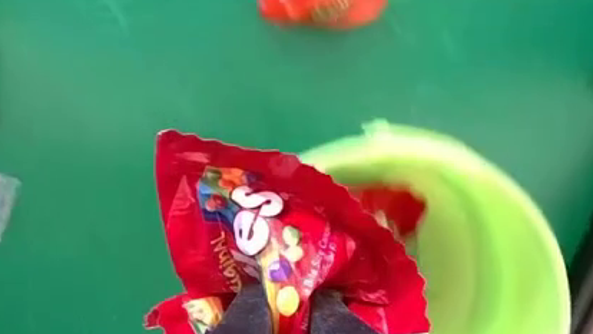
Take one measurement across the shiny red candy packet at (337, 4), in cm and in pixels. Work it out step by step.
Real size ≈ 6.8 cm
Edges: (259, 4), (386, 4)
Apparent size = 386 - 259 = 127 px
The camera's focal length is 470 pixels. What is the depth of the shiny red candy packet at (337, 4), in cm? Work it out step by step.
Distance from the camera = focal length * real size / apparent size = 470 * 6.8 / 127 = 25.2 cm
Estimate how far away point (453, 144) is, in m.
0.274
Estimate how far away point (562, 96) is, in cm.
26.7
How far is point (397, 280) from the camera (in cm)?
10.6
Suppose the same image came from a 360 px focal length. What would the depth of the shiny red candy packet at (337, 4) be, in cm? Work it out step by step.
Distance from the camera = focal length * real size / apparent size = 360 * 6.8 / 127 = 19.3 cm
